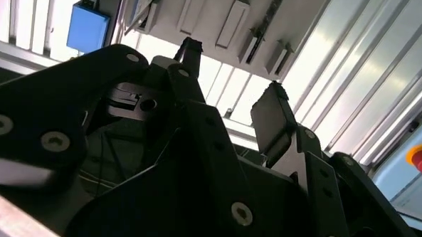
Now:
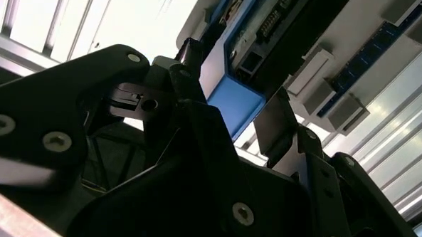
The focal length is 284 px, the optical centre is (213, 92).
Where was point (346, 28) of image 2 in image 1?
out of view
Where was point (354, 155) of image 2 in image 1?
[304, 102]
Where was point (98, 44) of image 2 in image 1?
[53, 29]
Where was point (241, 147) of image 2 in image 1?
hidden
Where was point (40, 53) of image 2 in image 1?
[8, 43]
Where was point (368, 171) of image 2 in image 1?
[322, 117]
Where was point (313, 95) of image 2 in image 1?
[243, 46]
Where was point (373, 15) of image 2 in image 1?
out of view
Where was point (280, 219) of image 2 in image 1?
on the gripper
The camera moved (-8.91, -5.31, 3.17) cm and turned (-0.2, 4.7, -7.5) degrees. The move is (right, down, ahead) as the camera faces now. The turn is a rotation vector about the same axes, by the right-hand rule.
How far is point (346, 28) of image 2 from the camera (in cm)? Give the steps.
In image 1: out of view, so can't triangulate
Depth ≈ 26.1 cm
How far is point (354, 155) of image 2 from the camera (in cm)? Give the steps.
In image 1: (304, 102)
Lens distortion: small
Corrected for the turn = (304, 102) rotated by (0.2, -4.7, 7.5) degrees = (277, 111)
Shift in x = 277 - 354 = -77 px
Pixels from centre = 277 - 213 = 64 px
Depth = (focal length × move right - pixels from centre × move ahead) / shift = (284 × (-8.91) - 64 × 3.17) / (-77) = (-2530.44 - 202.88) / (-77) = -2733.32 / (-77) = 35.5 cm
